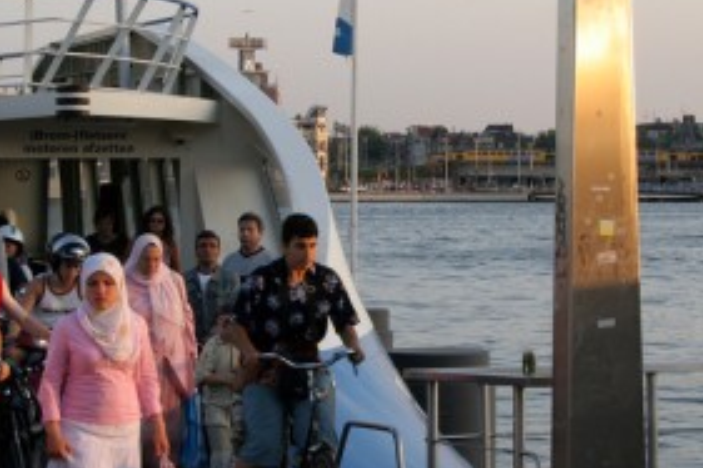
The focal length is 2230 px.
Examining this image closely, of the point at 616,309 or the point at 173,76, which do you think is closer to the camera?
the point at 616,309

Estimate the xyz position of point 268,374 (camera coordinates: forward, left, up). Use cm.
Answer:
(989, 37, -62)

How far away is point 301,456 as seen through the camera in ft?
32.1

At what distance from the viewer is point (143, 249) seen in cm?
1173

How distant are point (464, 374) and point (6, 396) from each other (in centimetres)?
256

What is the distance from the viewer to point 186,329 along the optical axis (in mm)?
11789

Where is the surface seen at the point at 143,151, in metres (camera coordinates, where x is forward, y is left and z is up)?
(17.52, 1.63, 0.65)

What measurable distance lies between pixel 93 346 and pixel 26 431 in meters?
2.93

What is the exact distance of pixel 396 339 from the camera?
48.9 metres

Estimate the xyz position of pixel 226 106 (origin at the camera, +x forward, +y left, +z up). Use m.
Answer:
(17.67, 0.99, 1.01)

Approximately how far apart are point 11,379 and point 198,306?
2377 mm

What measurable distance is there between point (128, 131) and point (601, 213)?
8.35 meters

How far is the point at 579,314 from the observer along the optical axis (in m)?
9.60

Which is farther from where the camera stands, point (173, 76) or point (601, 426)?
point (173, 76)

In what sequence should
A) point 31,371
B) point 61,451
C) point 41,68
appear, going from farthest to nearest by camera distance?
point 41,68, point 31,371, point 61,451

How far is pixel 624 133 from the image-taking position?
31.7ft

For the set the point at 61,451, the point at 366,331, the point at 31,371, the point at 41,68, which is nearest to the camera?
the point at 61,451

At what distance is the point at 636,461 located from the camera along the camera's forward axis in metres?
9.74

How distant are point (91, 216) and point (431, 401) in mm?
9485

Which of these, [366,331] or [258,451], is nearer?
[258,451]

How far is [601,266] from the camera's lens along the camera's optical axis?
9649mm

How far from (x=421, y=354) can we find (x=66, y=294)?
6999 millimetres

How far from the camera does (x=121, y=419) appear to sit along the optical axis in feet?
29.5
